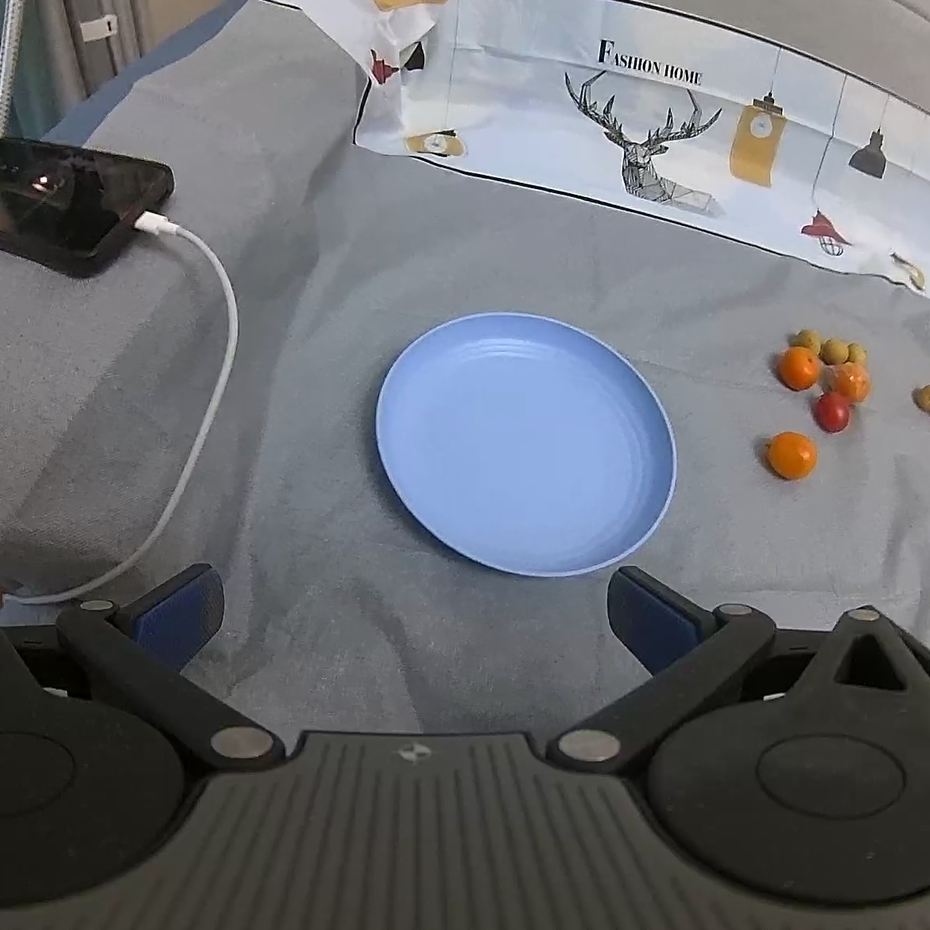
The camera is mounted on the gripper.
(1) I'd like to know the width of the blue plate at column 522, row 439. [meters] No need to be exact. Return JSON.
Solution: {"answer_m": 0.20}
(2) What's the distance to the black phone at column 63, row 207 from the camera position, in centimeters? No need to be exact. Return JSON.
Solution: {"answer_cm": 24}
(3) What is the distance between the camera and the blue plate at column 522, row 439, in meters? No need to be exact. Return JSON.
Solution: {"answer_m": 0.38}
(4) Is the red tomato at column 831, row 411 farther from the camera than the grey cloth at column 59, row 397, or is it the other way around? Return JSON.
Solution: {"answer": "red tomato"}
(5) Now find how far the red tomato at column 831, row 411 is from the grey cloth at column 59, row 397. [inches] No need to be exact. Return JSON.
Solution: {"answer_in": 21}
